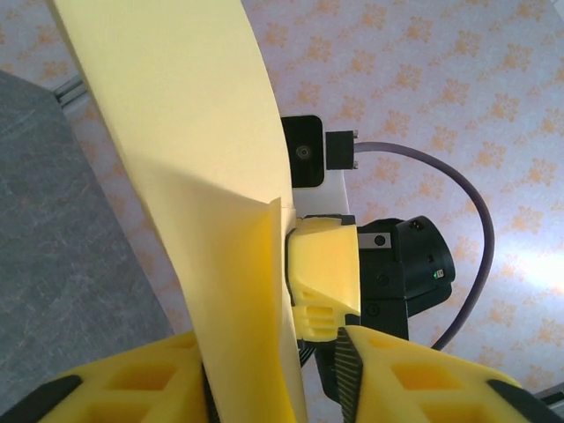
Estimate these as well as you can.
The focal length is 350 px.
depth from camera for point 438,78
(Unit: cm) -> 70.8 cm
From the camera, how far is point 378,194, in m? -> 0.717 m
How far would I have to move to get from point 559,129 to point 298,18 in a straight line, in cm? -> 58.5 cm
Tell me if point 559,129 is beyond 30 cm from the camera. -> yes
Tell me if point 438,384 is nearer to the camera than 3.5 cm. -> no
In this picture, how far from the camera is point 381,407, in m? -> 0.060 m
